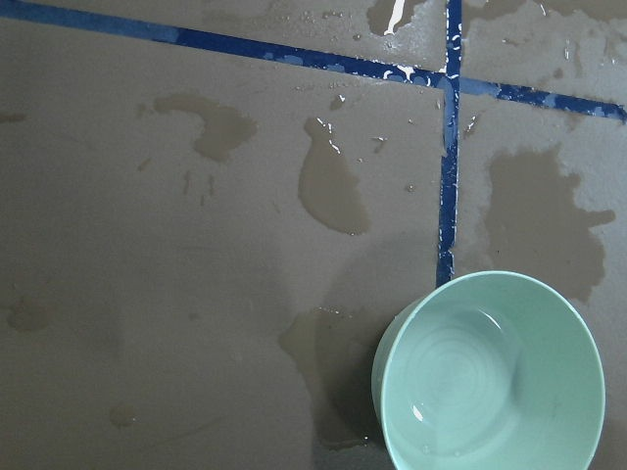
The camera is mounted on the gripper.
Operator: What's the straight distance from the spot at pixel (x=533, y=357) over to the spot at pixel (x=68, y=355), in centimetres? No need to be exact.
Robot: 24 centimetres
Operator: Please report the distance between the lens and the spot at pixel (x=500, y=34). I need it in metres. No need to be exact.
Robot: 0.28 metres
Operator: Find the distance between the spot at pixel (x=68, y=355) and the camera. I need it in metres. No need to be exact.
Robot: 0.22 metres
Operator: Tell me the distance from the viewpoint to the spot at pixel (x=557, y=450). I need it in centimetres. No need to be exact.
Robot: 23 centimetres
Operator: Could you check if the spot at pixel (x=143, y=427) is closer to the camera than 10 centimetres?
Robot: no
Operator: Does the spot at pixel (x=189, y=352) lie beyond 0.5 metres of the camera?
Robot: no
